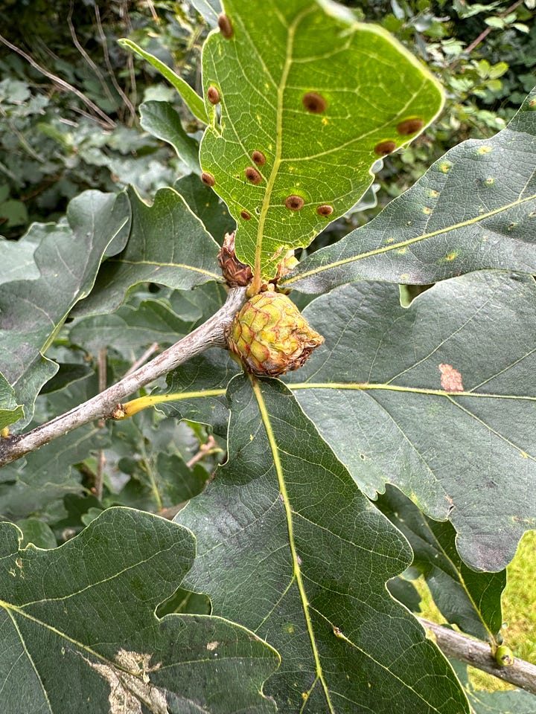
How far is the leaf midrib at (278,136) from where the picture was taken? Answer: 150 mm, roughly.
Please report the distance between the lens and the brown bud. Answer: Roughly 190 mm from the viewpoint.
